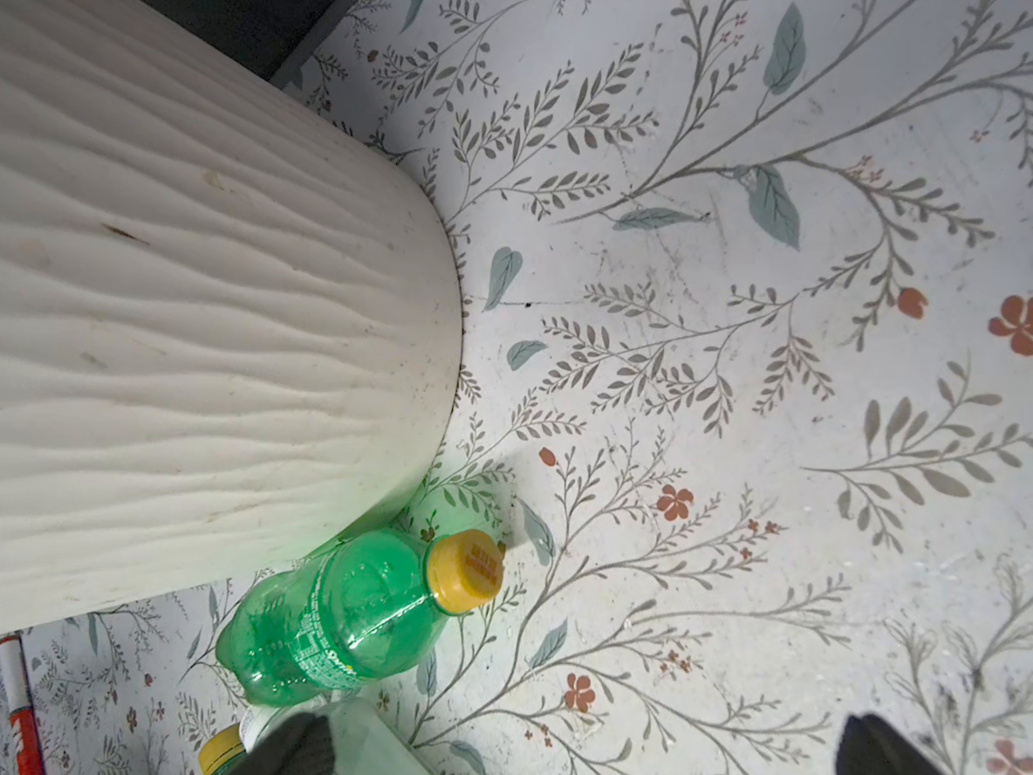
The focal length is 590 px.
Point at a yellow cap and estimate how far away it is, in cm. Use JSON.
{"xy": [468, 571], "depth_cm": 23.7}
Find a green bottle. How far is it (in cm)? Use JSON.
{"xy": [333, 626], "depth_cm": 24.5}
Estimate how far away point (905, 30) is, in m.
0.202
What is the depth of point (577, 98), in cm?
27.0
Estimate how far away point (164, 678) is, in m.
0.431
